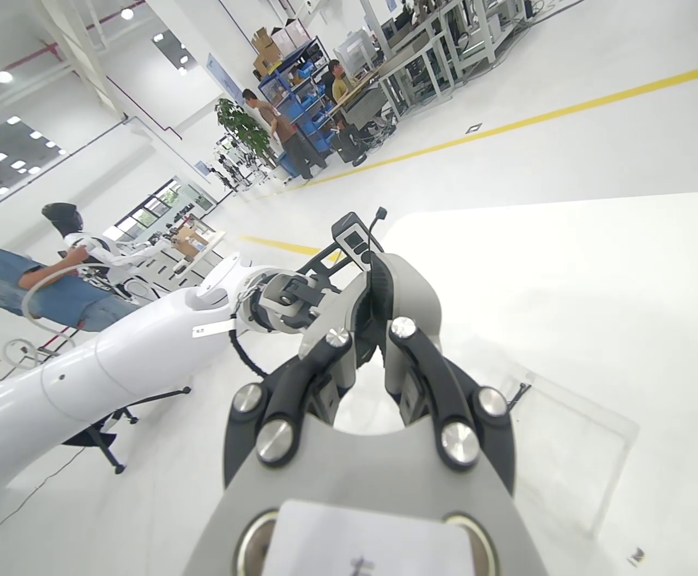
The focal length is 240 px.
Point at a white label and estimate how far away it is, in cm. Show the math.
Position in the image: (316, 539)
Endpoints: (272, 538), (468, 538)
Size in the image = 468 − 272 = 196 px
Real size ≈ 3.6 cm
Depth = focal length × real size ÷ size in the image = 240 × 3.6 ÷ 196 = 4.4 cm
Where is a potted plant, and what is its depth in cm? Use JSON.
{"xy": [233, 119], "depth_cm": 456.8}
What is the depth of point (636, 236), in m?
0.312
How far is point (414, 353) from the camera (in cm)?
7.9
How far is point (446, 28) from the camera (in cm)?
288.9
